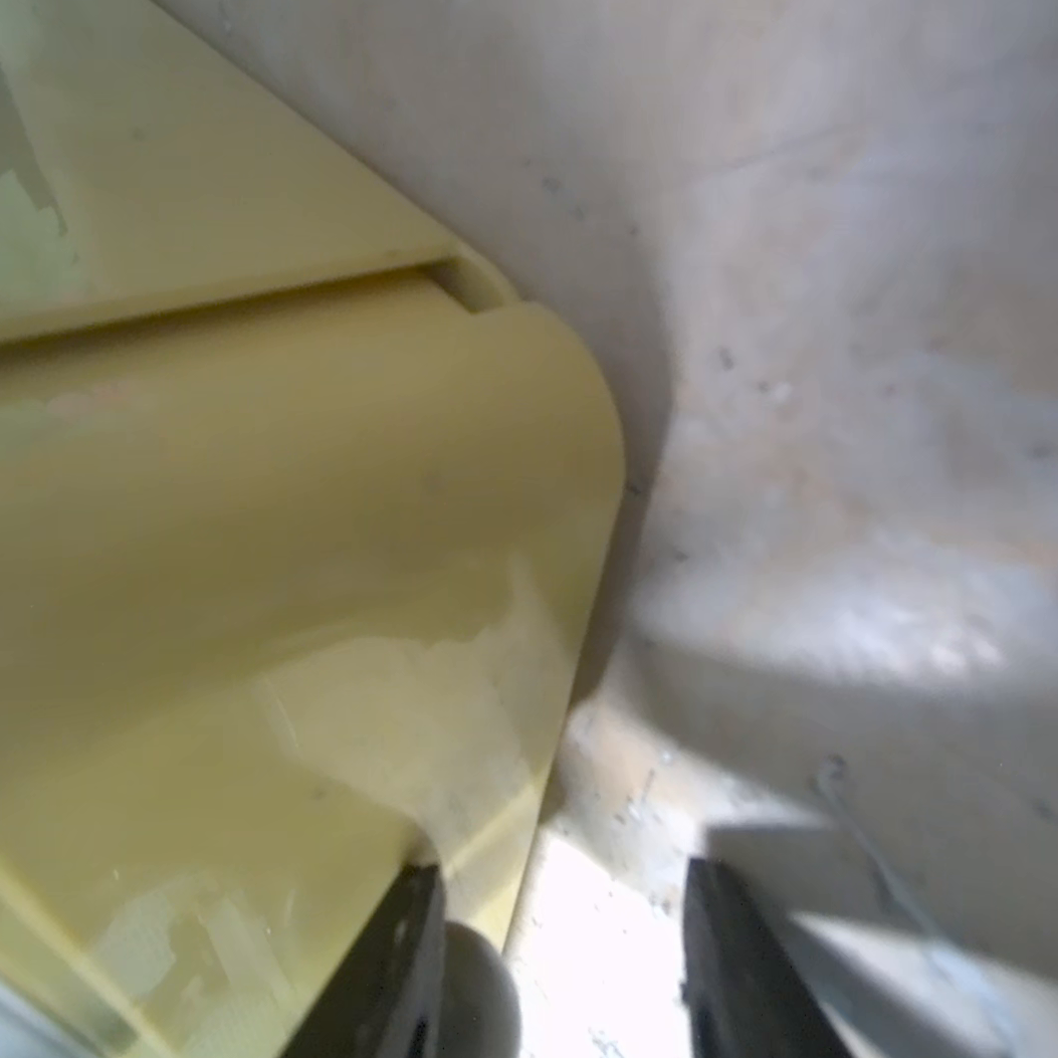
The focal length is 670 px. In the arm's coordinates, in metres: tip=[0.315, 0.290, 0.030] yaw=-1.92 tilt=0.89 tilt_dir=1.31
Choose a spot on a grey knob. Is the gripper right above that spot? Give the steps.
Grey knob: at (477, 1017)
Spot straight below the gripper: (644, 823)
Gap right in the image: about -0.002 m
Gap up in the image: about -0.016 m
Image right, in the arm's axes = (cos(yaw), sin(yaw)) = (cos(-1.92), sin(-1.92)) = (-0.342, -0.940)
Image up, in the arm's axes = (-sin(yaw), cos(yaw)) = (0.940, -0.342)
Move = gap right * image right + gap up * image up = -0.002 * (-0.342, -0.940) + (-0.016) * (0.940, -0.342) = (-0.014, 0.007) m
New position = tip + move = (0.315, 0.290) + (-0.014, 0.007) = (0.301, 0.297) m
Length of the move = sqrt((-0.014)^2 + 0.007^2) = 0.016 m
Lined up (within 0.02 m)? 0.016 < 0.02, so yes
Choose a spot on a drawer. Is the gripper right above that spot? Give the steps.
Drawer: at (175, 558)
Spot straight below the gripper: (644, 823)
Gap right in the image: about -0.007 m
Gap up in the image: about 0.063 m
Image right, in the arm's axes = (cos(yaw), sin(yaw)) = (cos(-1.92), sin(-1.92)) = (-0.342, -0.940)
Image up, in the arm's axes = (-sin(yaw), cos(yaw)) = (0.940, -0.342)
Move = gap right * image right + gap up * image up = -0.007 * (-0.342, -0.940) + 0.063 * (0.940, -0.342) = (0.062, -0.015) m
New position = tip + move = (0.315, 0.290) + (0.062, -0.015) = (0.377, 0.275) m
Length of the move = sqrt(0.062^2 + (-0.015)^2) = 0.064 m
Lined up (within 0.02 m)? 0.064 >= 0.02, so no
